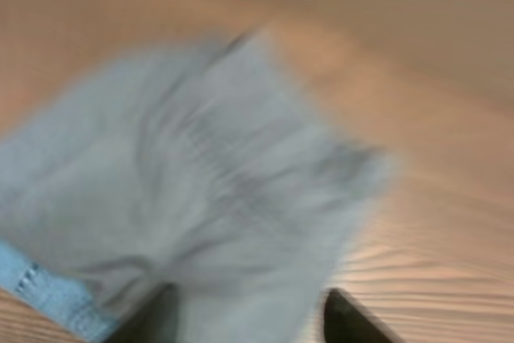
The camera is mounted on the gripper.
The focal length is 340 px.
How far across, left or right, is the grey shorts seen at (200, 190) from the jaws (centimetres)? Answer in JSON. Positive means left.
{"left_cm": 4.1}
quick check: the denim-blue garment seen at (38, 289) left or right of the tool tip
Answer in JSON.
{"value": "left"}
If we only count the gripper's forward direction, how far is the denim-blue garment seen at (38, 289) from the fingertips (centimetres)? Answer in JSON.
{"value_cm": 12.2}
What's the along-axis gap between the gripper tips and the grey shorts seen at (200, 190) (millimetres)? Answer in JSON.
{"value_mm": 165}
